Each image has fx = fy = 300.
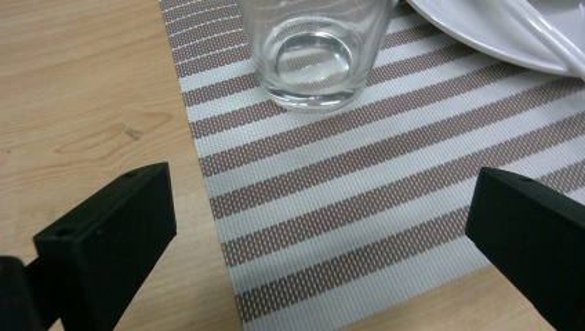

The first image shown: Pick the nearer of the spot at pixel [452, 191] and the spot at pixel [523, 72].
The spot at pixel [452, 191]
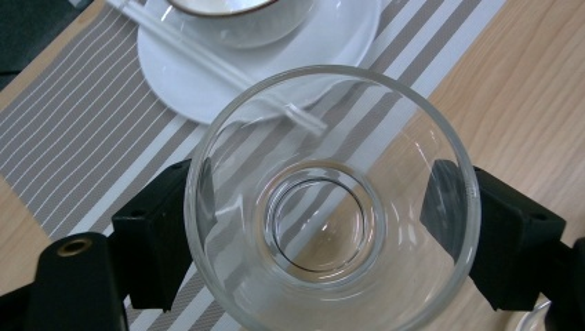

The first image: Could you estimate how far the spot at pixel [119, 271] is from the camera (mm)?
66 millimetres
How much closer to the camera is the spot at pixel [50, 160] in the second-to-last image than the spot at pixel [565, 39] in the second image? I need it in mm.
53 millimetres
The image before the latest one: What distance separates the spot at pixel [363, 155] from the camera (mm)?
151 millimetres
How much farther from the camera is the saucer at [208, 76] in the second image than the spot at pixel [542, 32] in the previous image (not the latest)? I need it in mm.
84 millimetres
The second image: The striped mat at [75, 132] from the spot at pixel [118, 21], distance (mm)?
114 millimetres
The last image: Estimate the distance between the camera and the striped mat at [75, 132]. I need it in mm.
260 millimetres
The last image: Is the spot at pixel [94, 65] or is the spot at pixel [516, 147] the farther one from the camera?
The spot at pixel [94, 65]
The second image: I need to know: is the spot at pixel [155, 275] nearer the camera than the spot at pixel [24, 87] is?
Yes
